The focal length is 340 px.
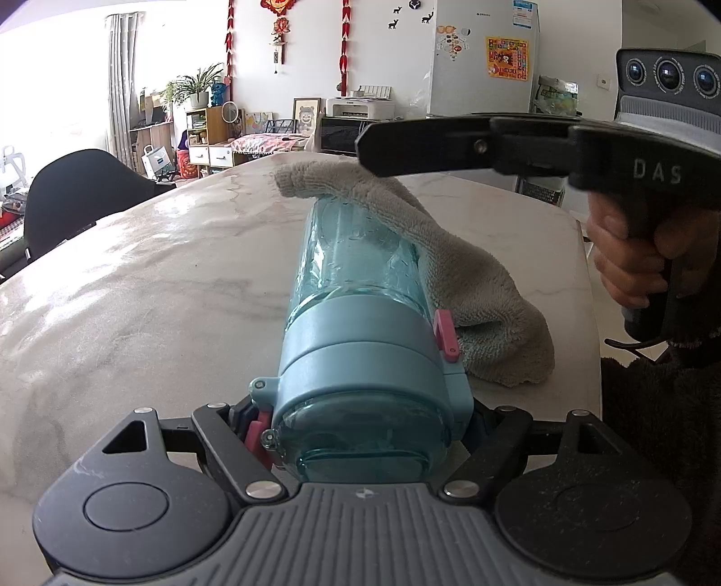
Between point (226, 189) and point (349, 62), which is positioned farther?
point (349, 62)

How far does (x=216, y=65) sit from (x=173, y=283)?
12.039 feet

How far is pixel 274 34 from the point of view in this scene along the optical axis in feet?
7.101

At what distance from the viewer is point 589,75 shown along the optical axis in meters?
1.345

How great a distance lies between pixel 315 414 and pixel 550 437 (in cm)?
7.1

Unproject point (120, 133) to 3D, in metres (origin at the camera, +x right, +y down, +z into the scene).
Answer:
(-3.371, -2.507, 3.264)

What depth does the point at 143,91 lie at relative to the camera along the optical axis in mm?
3233

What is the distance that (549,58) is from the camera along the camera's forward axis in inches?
55.87

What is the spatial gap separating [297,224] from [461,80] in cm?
173.5

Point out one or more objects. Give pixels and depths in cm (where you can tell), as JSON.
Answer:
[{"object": "beige-grey cloth", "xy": [473, 280]}, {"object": "marble table", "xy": [135, 280], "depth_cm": 27.6}, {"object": "clear teal bottle", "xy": [361, 257]}, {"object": "light blue lid", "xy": [365, 361]}]

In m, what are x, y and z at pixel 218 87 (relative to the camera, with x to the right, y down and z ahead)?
(-1.453, -2.288, 2.609)

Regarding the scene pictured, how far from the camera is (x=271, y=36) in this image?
2.181 metres

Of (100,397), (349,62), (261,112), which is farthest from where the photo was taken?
(261,112)

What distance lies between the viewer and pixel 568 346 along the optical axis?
0.216m

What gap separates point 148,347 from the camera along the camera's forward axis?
207mm

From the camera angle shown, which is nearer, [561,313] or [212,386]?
[212,386]

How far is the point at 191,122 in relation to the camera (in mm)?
2773

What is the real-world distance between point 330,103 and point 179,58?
250.7 cm
